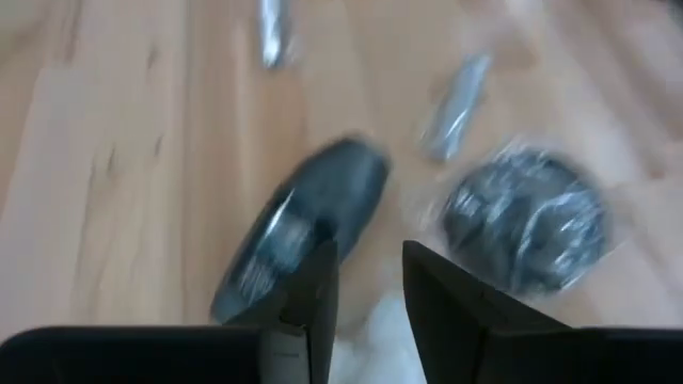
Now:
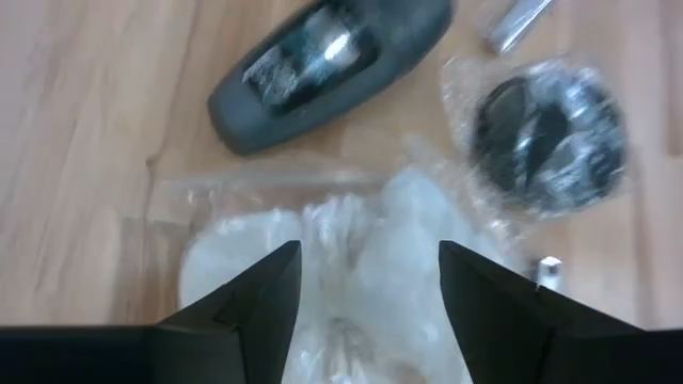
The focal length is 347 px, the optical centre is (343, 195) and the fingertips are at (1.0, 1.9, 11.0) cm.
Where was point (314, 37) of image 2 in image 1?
[278, 238]
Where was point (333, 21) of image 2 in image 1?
[290, 219]
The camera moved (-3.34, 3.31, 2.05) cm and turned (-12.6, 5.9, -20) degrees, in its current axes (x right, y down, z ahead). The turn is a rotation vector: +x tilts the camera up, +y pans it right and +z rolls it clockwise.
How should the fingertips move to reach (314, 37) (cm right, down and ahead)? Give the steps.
Same point in image 1: (278, 238)
Lens distortion: small
Without the rotation = (278, 238) rotated by (12.6, -5.9, 20) degrees = (243, 131)
Parallax in y = 131 - 37 = 94 px
Pixels from centre = 131 - 195 = -64 px
Depth = (focal length * move down - pixels from centre * move ahead) / parallax = (347 * 3.31 - (-64) * 2.05) / 94 = (1148.57 - (-131.2)) / 94 = 1279.77 / 94 = 13.6 cm
Right of the camera = (x - centre x) * depth / focal length = (314 - 343) * 13.6 / 347 = -1.1 cm
Down from the camera = (y - centre y) * depth / focal length = (37 - 195) * 13.6 / 347 = -6.2 cm
From the fingertips = (right, down, depth) - fingertips = (-1.1, -6.2, 13.6) - (1.0, 1.9, 11.0) = (-2.1, -8.1, 2.6) cm
Would the fingertips close on that exact spot? no
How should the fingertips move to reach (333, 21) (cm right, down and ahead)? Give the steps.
Same point in image 1: (290, 219)
Lens distortion: small
Without the rotation = (290, 219) rotated by (12.6, -5.9, 20) degrees = (261, 117)
Parallax in y = 117 - 21 = 96 px
Pixels from centre = 117 - 195 = -78 px
Depth = (focal length * move down - pixels from centre * move ahead) / parallax = (347 * 3.31 - (-78) * 2.05) / 96 = (1148.57 - (-159.9)) / 96 = 1308.47 / 96 = 13.6 cm
Right of the camera = (x - centre x) * depth / focal length = (333 - 343) * 13.6 / 347 = -0.4 cm
Down from the camera = (y - centre y) * depth / focal length = (21 - 195) * 13.6 / 347 = -6.8 cm
From the fingertips = (right, down, depth) - fingertips = (-0.4, -6.8, 13.6) - (1.0, 1.9, 11.0) = (-1.4, -8.7, 2.6) cm
Would the fingertips close on that exact spot? no
